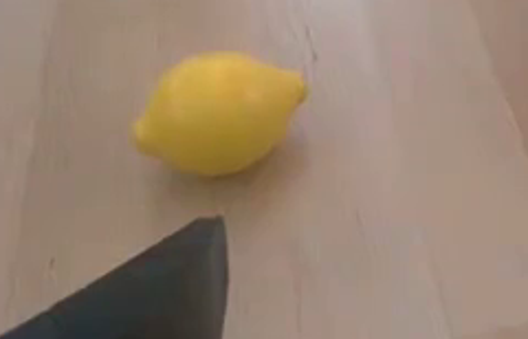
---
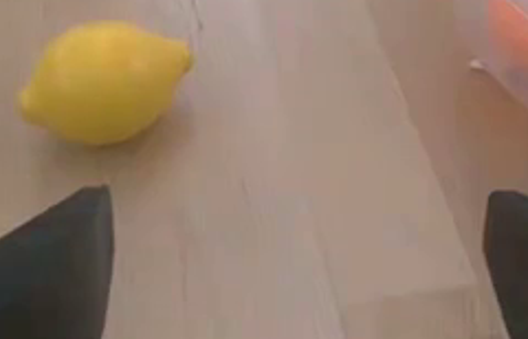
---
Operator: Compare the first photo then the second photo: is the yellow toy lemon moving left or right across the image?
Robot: Left
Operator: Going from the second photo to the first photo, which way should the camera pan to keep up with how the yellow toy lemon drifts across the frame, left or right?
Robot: Right
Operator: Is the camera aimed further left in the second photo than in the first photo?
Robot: No
